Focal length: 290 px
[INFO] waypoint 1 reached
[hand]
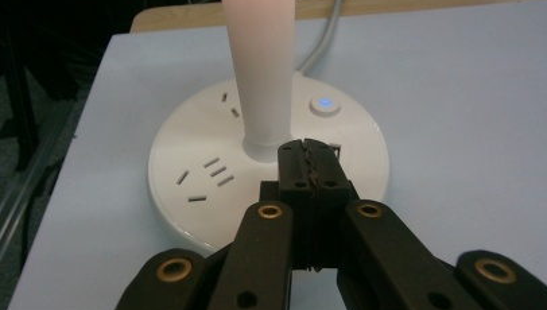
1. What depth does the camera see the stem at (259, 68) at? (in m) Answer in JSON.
{"answer_m": 0.101}
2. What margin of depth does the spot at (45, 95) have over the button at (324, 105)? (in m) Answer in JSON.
{"answer_m": 1.161}
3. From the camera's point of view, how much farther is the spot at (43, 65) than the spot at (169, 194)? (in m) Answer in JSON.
{"answer_m": 1.061}
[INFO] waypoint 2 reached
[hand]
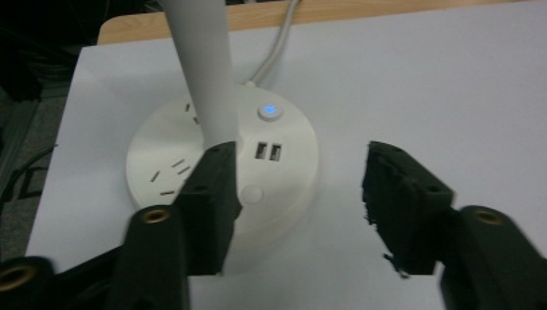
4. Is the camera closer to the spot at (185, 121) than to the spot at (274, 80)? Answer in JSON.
{"answer": true}
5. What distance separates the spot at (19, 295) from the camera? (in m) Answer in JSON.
{"answer_m": 0.053}
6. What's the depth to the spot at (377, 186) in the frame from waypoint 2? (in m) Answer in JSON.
{"answer_m": 0.095}
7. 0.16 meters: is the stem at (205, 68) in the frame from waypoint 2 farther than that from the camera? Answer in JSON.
{"answer": false}
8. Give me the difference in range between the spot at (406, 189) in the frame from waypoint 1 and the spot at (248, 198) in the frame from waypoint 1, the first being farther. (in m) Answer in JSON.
{"answer_m": 0.034}
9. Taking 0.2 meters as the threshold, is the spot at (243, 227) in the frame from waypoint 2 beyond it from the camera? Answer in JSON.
{"answer": false}
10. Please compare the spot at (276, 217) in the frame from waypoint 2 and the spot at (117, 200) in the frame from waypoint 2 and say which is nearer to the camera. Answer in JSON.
{"answer": "spot at (276, 217) in the frame from waypoint 2"}
